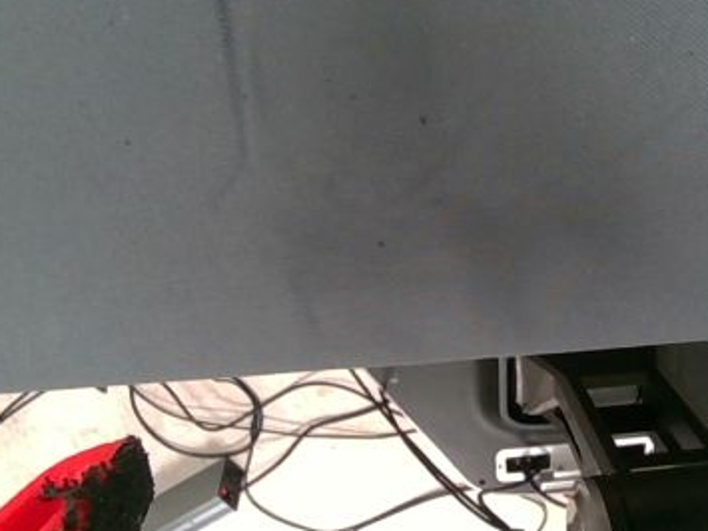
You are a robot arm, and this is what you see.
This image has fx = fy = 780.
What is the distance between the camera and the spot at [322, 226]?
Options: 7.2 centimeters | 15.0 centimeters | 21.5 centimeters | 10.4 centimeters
21.5 centimeters
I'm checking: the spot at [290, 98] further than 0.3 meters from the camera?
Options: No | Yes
No
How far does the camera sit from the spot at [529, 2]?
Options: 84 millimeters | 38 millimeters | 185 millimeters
185 millimeters
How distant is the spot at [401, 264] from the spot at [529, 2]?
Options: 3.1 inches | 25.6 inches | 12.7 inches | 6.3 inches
3.1 inches
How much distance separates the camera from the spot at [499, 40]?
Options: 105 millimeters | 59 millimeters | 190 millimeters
190 millimeters
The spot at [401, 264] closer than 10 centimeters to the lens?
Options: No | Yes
No
